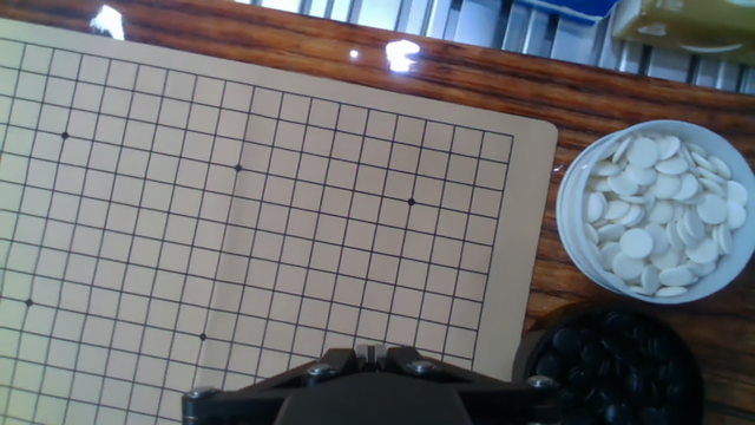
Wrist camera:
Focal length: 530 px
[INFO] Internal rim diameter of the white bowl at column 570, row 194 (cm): 12.3
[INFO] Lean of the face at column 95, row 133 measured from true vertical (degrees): 90
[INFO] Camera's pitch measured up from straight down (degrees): 2
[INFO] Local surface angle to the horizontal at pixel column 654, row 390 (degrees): 11
